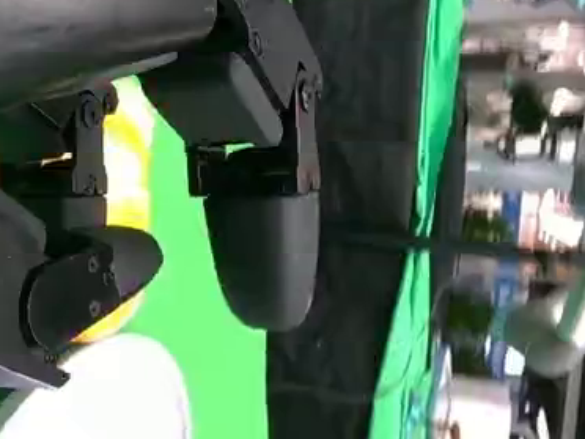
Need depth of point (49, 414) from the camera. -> The camera is separated from point (49, 414) by 255 mm.
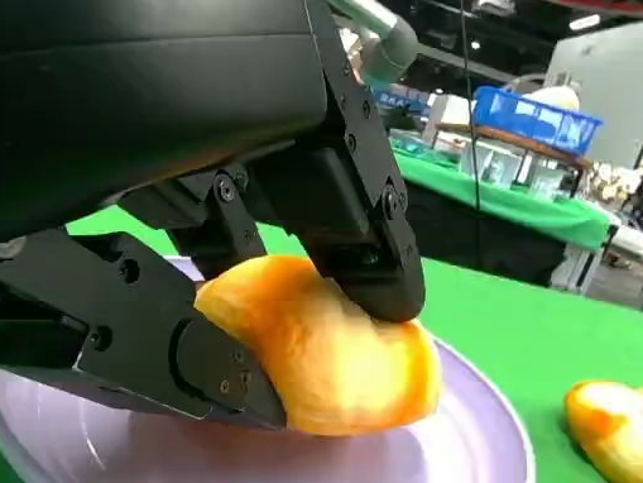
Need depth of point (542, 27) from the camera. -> The camera is separated from point (542, 27) by 5922 mm.
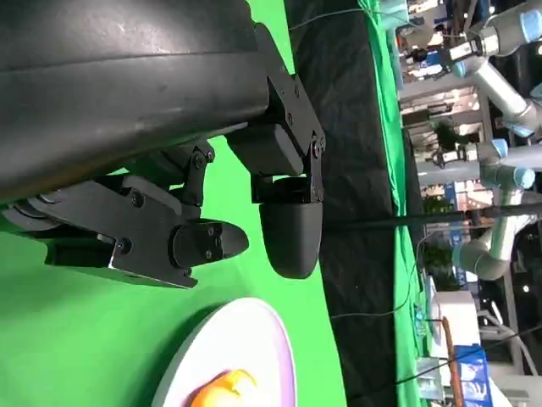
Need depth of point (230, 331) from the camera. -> The camera is separated from point (230, 331) by 280 mm.
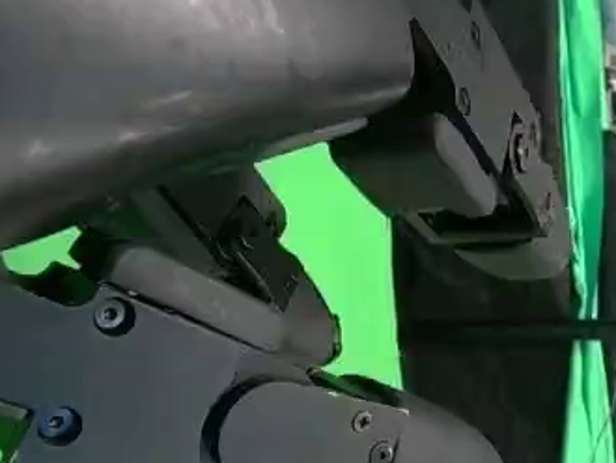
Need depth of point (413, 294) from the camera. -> The camera is separated from point (413, 294) by 911 mm.
